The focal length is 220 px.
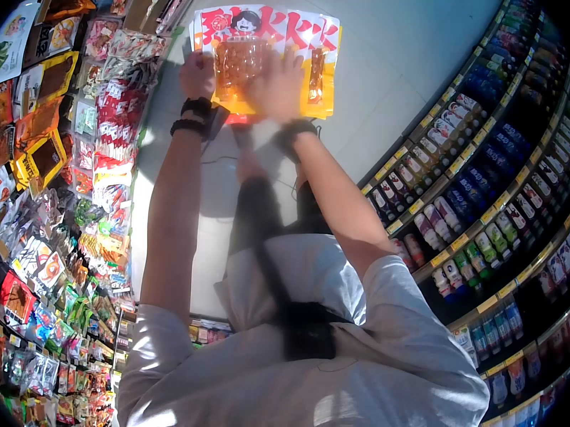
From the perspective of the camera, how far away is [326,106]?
465 mm

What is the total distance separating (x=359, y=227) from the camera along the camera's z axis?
0.276m

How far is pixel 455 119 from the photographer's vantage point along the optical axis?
2.717ft

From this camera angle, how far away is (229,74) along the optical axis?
1.262 feet

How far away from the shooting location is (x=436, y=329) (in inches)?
6.71

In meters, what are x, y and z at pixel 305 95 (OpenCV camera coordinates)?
(0.047, -0.264, 0.438)

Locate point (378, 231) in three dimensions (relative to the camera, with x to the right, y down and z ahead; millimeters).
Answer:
(125, 24, 275)

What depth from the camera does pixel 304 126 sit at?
0.321 m

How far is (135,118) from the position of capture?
0.689m

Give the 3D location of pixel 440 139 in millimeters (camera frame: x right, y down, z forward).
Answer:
(853, -406, 928)

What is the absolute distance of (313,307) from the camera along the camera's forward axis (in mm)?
384

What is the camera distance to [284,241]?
1.631 feet
